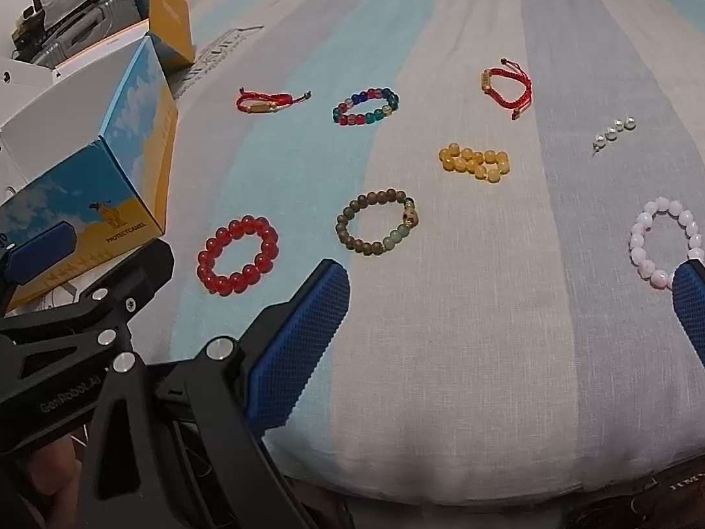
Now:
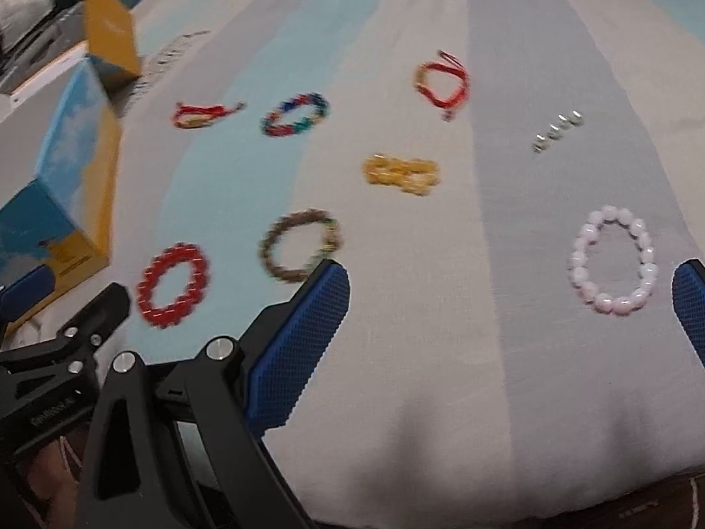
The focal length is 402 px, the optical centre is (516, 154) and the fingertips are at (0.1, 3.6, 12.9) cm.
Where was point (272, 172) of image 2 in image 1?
[343, 156]
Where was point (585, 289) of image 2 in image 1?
[643, 266]
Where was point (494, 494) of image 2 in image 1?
[554, 455]
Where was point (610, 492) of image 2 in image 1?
[660, 459]
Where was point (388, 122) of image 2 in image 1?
[457, 117]
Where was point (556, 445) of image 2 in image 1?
[615, 405]
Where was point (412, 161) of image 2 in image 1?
[484, 151]
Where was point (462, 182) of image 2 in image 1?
[530, 172]
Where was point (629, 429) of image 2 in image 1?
[680, 392]
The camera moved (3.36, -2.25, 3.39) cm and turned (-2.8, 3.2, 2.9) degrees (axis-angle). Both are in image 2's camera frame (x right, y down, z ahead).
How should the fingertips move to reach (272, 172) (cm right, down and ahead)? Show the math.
In image 1: (343, 156)
Lens distortion: too large to triangulate
Depth ≈ 29.6 cm
Right of the camera ≈ -20.8 cm
Down from the camera ≈ 1.5 cm
From the fingertips = (right, down, depth) - fingertips = (-20.8, 1.5, 29.6) - (0.1, 3.6, 12.9) = (-20.9, -2.1, 16.7) cm
Between the fingers? no
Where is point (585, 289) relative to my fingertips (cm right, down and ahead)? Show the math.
In image 1: (643, 266)
Lens distortion: small
With the camera's turn undone = (643, 266) rotated by (2.8, -3.2, -2.9) degrees = (622, 238)
Parallax in y = 238 - 289 = -51 px
Pixels from centre = 238 - 154 = 84 px
Depth = (focal length · move down - pixels from centre · move ahead) / parallax = (402 · (-2.25) - 84 · 3.39) / (-51) = (-904.5 - 284.76) / (-51) = -1189.26 / (-51) = 23.3 cm
Right of the camera ≈ 4.2 cm
Down from the camera ≈ 8.2 cm
From the fingertips = (right, down, depth) - fingertips = (4.2, 8.2, 23.3) - (0.1, 3.6, 12.9) = (4.1, 4.6, 10.4) cm
Between the fingers? no
